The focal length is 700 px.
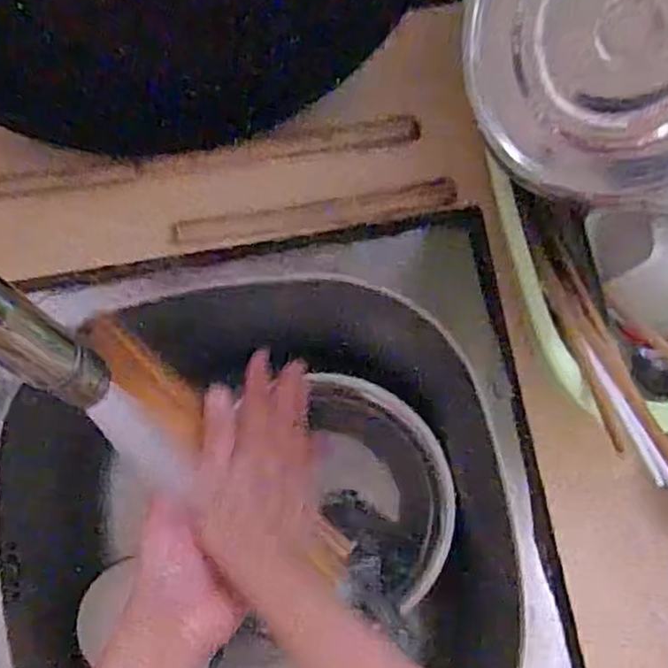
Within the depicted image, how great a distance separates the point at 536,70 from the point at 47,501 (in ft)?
1.387

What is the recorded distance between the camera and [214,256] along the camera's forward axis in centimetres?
54.7

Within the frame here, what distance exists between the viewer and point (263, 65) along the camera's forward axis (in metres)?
0.529

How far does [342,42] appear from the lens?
0.512 metres

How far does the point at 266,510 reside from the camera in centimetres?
39.6

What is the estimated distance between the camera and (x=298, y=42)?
1.700ft

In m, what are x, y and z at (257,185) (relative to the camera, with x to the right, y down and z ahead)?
(-0.060, -0.105, 0.574)

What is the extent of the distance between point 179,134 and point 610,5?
12.85 inches

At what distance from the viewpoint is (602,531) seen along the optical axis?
1.600ft

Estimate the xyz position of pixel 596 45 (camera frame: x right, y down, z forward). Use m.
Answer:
(0.107, -0.111, 0.321)

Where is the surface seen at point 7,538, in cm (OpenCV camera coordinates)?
(-23.7, 15.0, 48.3)

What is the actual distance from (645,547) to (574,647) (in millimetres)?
88

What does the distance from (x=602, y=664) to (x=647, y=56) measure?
1.202ft

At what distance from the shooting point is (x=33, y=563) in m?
0.493

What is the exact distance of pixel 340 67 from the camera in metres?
0.522

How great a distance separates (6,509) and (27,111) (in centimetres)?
27.5

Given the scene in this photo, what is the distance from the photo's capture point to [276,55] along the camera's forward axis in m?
0.525
